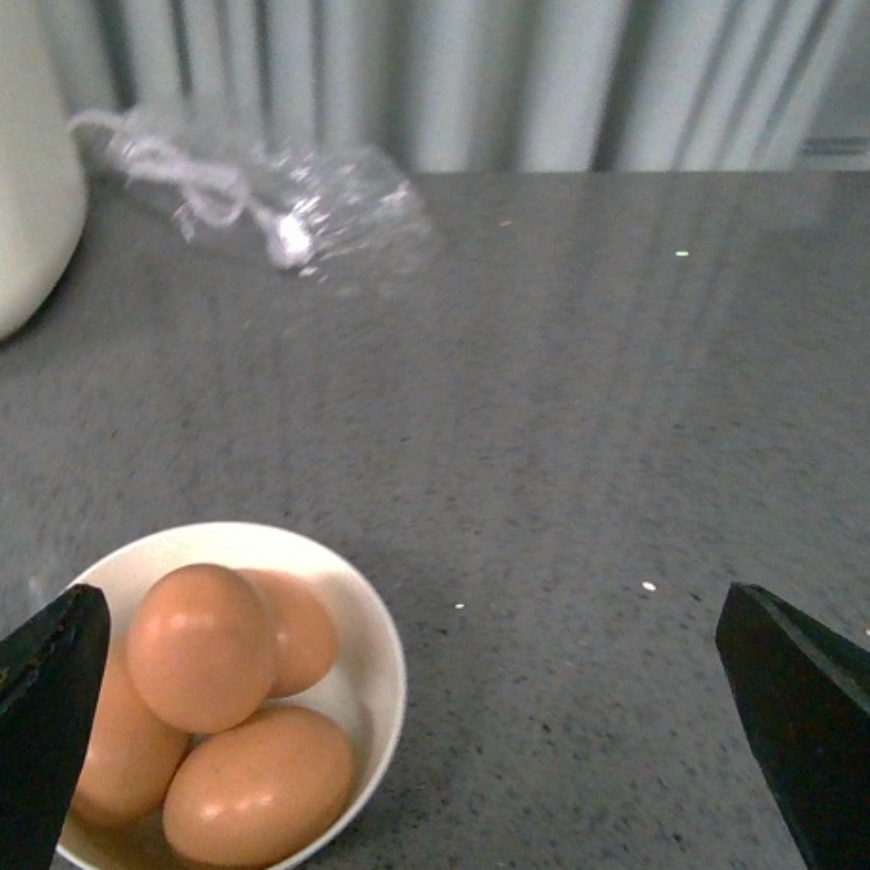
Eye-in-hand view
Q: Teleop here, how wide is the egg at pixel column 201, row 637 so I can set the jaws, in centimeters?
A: 3.9
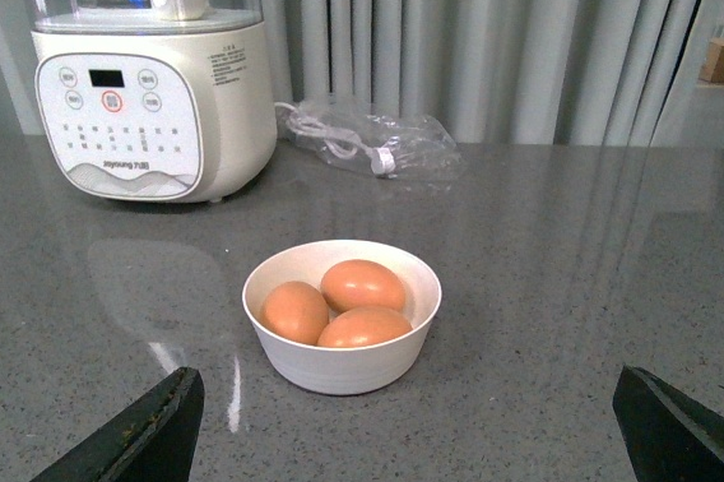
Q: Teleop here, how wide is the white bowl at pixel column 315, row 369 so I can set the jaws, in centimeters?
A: 10.6
